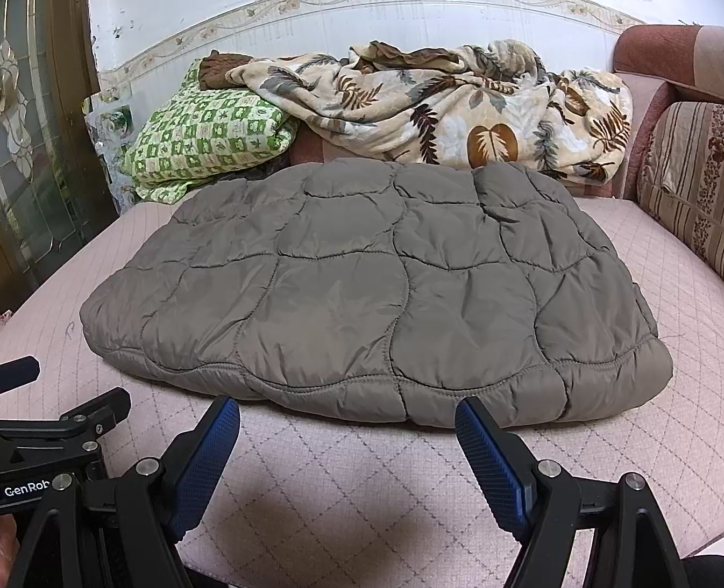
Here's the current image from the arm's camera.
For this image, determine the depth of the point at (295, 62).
Around 0.729 meters.
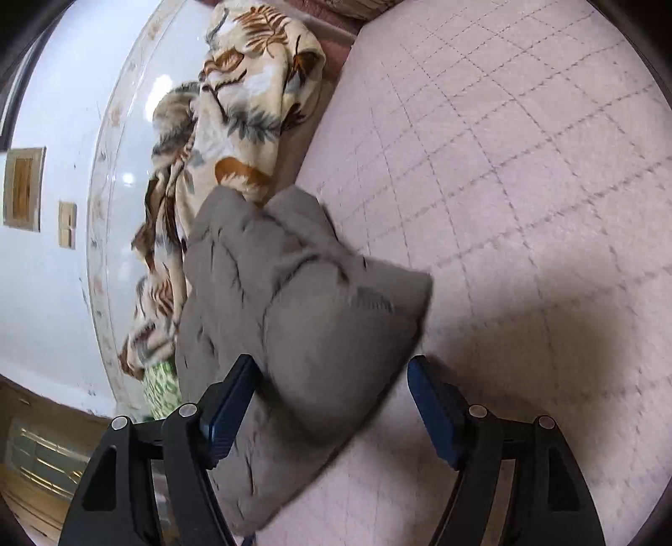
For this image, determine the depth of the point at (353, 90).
Around 0.259 meters.
